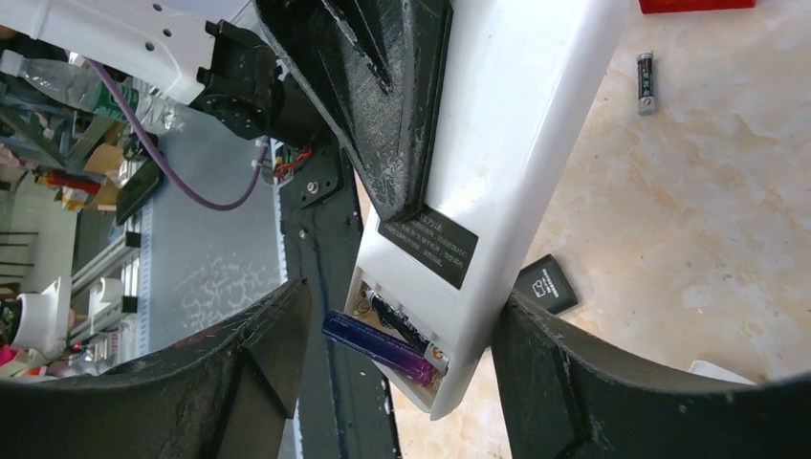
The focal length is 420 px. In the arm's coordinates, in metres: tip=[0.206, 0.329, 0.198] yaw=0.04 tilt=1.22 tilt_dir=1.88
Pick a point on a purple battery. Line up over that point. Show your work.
Purple battery: pixel (344, 330)
Where the gripper would land: (394, 289)
Gap right in the picture ≈ -0.013 m
Gap up in the picture ≈ -0.015 m
Picture right, in the arm's axes = (cos(yaw), sin(yaw)) = (cos(0.04), sin(0.04)) = (0.999, 0.040)
Picture up, in the arm's axes = (-sin(yaw), cos(yaw)) = (-0.040, 0.999)
Move = gap right × picture right + gap up × picture up = -0.013 × (0.999, 0.040) + (-0.015) × (-0.040, 0.999) = (-0.012, -0.016) m
Target = tip + move = (0.206, 0.329) + (-0.012, -0.016) = (0.194, 0.313) m
Distance to move = √((-0.012)² + (-0.016)²) = 0.02000 m
Already lined up (within 0.02 m)? 0.02000 ≥ 0.02, so no
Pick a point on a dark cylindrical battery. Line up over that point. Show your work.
Dark cylindrical battery: pixel (646, 57)
Where the gripper would land: (394, 289)
Gap right in the picture ≈ 0.086 m
Gap up in the picture ≈ 0.169 m
Picture right, in the arm's axes = (cos(yaw), sin(yaw)) = (cos(0.04), sin(0.04)) = (0.999, 0.040)
Picture up, in the arm's axes = (-sin(yaw), cos(yaw)) = (-0.040, 0.999)
Move = gap right × picture right + gap up × picture up = 0.086 × (0.999, 0.040) + 0.169 × (-0.040, 0.999) = (0.079, 0.172) m
Target = tip + move = (0.206, 0.329) + (0.079, 0.172) = (0.285, 0.501) m
Distance to move = √(0.079² + 0.172²) = 0.189 m
Already lined up (within 0.02 m)? 0.189 ≥ 0.02, so no
